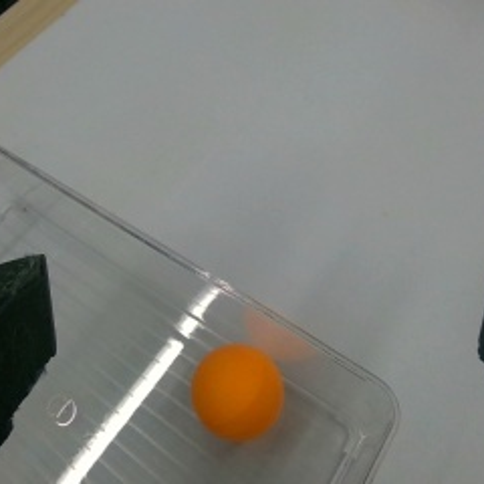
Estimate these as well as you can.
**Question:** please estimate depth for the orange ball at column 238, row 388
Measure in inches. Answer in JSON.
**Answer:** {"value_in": 7}

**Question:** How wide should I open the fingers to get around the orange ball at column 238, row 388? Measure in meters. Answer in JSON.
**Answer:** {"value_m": 0.04}

